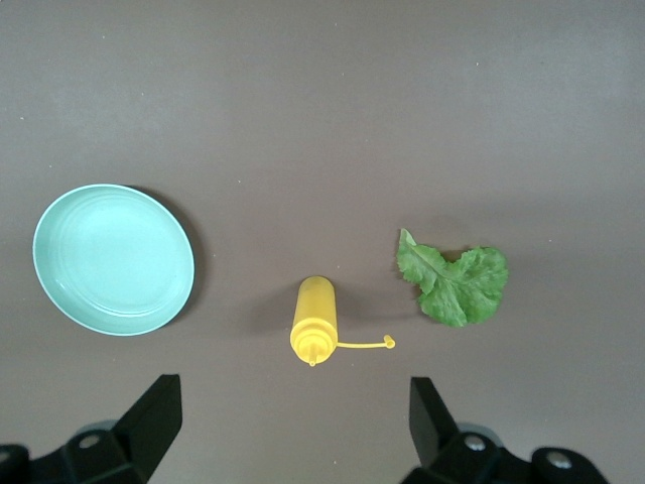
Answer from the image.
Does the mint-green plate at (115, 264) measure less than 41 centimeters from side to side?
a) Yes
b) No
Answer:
a)
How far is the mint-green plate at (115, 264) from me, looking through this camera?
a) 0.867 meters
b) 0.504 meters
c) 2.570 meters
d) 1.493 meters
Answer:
b)
